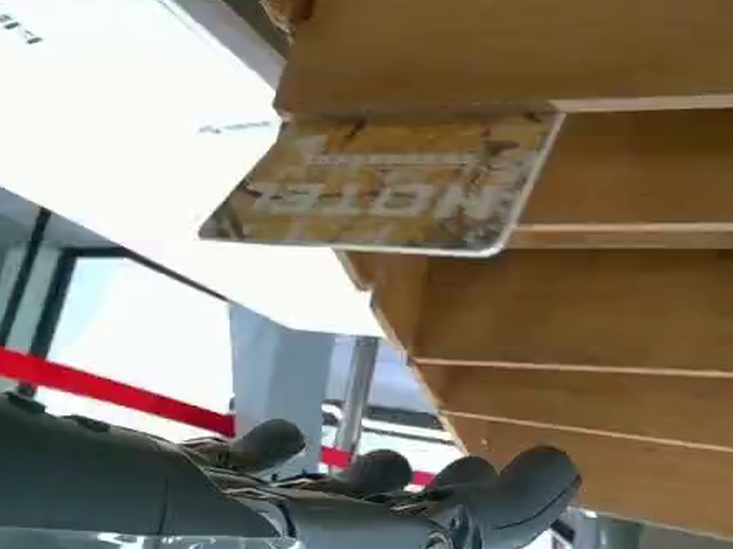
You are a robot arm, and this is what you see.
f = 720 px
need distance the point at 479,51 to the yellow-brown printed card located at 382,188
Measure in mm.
32 millimeters.
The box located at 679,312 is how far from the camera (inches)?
6.3 inches.
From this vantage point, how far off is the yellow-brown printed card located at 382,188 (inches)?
4.5 inches.
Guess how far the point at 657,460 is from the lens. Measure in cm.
19.9 centimeters.
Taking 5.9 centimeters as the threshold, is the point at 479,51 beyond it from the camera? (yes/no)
Yes.
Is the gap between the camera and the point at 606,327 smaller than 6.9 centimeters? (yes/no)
No.
